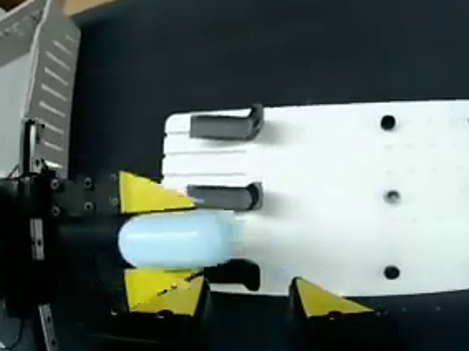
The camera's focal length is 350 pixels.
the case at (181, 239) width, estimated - 2 centimetres
